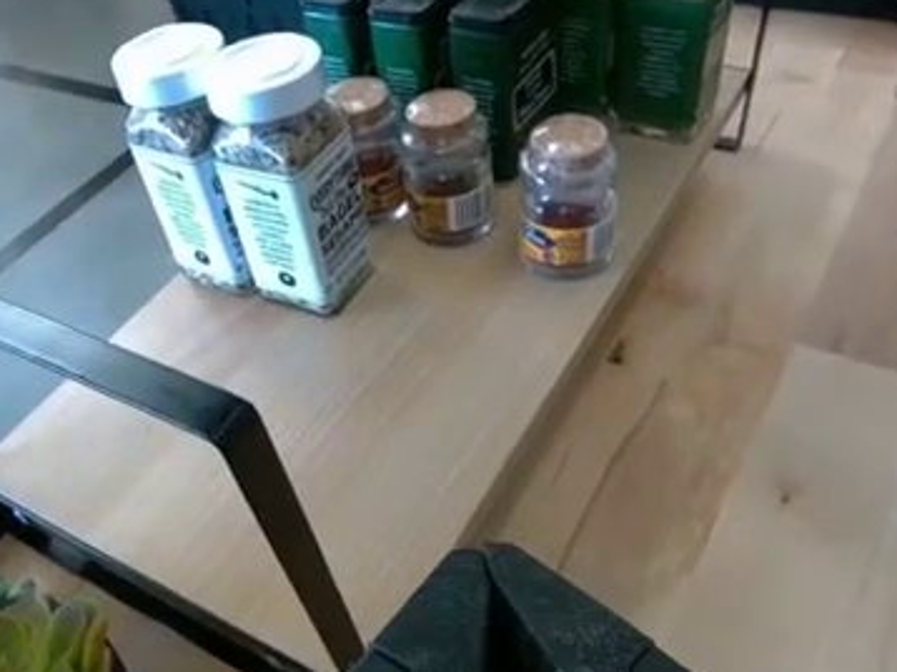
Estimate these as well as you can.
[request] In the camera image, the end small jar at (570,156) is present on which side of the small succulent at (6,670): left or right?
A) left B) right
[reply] B
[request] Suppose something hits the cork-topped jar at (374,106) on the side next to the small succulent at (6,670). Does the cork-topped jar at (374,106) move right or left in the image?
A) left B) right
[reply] B
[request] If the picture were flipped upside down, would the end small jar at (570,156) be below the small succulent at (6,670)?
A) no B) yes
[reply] B
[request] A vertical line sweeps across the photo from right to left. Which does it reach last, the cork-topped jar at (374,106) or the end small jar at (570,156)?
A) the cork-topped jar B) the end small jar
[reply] A
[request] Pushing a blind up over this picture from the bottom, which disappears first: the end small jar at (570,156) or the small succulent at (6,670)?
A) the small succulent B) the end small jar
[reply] A
